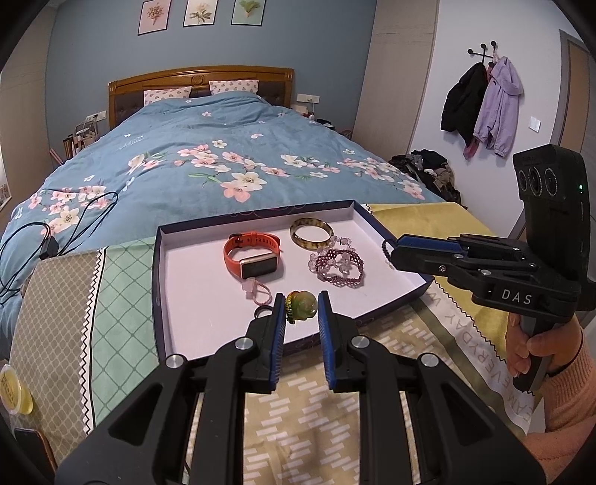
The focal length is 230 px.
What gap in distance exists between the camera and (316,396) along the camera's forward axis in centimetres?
16.1

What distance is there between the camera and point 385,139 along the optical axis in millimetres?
2112

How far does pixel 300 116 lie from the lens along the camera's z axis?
156.0 centimetres

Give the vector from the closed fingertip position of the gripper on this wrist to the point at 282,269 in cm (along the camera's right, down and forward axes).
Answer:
(-2.1, 0.0, 14.0)

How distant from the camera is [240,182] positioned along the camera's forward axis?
1.850 feet

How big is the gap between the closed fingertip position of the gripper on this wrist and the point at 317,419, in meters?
0.112

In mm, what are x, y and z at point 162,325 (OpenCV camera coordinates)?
(-122, 76, 166)

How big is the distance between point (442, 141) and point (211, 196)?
73.27 inches

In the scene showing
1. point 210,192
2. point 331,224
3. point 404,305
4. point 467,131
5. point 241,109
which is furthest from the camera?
point 241,109

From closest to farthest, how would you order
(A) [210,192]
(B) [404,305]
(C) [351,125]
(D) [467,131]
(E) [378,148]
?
(B) [404,305] < (A) [210,192] < (D) [467,131] < (E) [378,148] < (C) [351,125]

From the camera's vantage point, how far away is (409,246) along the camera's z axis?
152mm

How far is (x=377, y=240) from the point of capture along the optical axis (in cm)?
33.5

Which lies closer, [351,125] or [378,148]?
[378,148]

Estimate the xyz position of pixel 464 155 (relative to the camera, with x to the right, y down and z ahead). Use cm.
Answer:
(124.1, -64.7, 132.5)

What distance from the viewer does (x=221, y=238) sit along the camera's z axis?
0.295 metres

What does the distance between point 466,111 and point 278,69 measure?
1714 millimetres

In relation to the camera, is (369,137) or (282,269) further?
(369,137)

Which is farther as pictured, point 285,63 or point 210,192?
point 285,63

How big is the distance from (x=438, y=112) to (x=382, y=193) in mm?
1488

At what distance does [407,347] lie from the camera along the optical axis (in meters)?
0.205

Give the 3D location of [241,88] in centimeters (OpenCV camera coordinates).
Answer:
(-50.6, -130.7, 162.0)

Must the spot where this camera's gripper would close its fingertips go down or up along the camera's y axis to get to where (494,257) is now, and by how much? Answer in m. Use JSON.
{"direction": "up", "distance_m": 0.020}

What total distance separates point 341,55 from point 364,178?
6.964ft

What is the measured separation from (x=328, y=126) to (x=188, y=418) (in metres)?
2.491

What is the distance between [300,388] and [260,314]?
8.3 cm

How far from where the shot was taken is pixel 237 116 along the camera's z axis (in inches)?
54.95

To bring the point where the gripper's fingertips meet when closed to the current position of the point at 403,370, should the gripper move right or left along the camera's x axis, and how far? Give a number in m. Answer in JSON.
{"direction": "right", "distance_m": 0.038}
